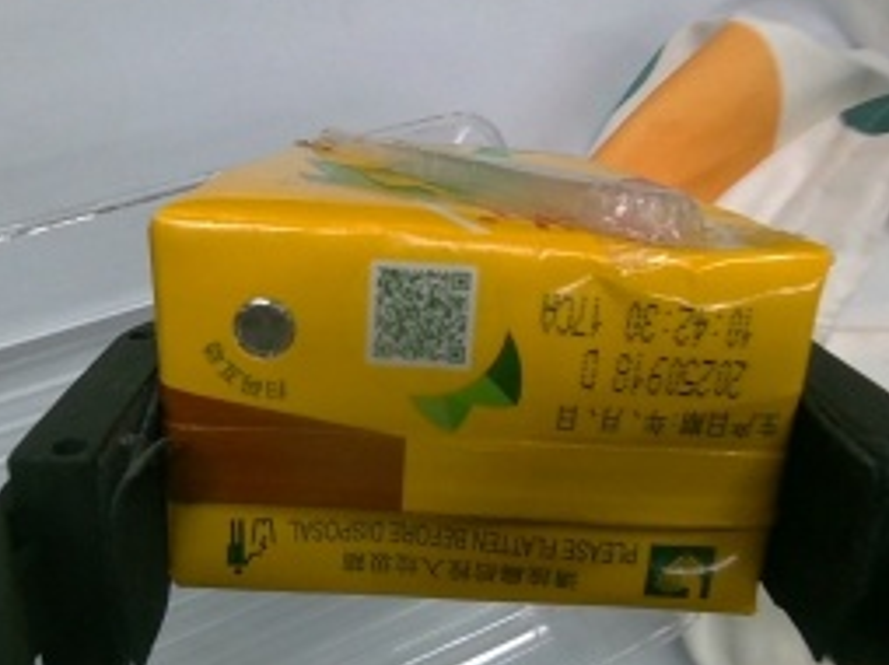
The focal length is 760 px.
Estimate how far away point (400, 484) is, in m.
0.079
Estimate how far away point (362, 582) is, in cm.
8.3
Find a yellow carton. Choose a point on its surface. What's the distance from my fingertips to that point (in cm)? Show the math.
Where the fingertips would meet: pixel (443, 362), depth ≈ 11.4 cm
Yellow carton: pixel (505, 379), depth ≈ 7.5 cm
Ahead = object depth − fingertip depth = 7.5 − 11.4 = -3.9 cm
Right of the fingertips ≈ 0.3 cm
Down from the fingertips ≈ -0.1 cm
Total distance = √(ahead² + right² + down²) = √((-3.9)² + 0.3² + (-0.1)²) = 3.9 cm
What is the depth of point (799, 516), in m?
0.078
